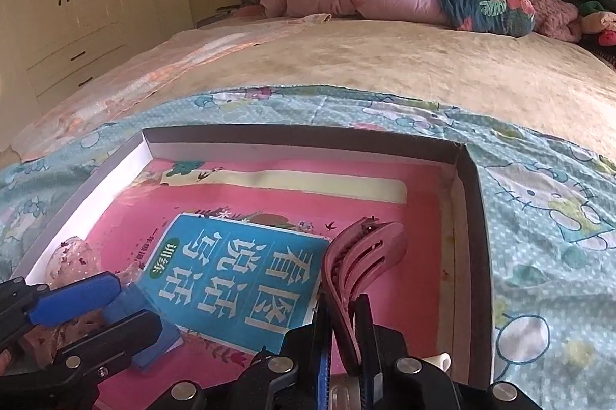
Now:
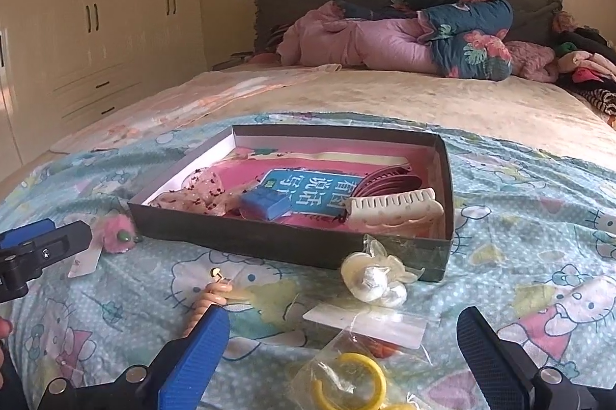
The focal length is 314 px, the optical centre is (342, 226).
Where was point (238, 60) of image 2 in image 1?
[224, 14]
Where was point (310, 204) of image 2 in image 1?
[218, 314]
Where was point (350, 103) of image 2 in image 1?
[331, 66]
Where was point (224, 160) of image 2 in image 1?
[131, 188]
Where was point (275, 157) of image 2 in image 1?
[195, 180]
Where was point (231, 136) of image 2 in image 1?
[143, 144]
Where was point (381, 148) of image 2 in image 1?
[363, 164]
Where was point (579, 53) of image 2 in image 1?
[607, 14]
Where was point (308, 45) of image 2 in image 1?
out of view
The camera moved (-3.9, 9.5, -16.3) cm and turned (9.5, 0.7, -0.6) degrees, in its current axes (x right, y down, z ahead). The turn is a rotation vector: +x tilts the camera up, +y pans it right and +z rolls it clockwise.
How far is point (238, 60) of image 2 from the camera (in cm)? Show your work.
In image 1: (224, 14)
Lens distortion: too large to triangulate
Depth by eye: about 224.7 cm
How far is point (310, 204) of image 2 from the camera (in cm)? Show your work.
In image 1: (218, 314)
Lens distortion: too large to triangulate
Depth by eye: about 30.9 cm
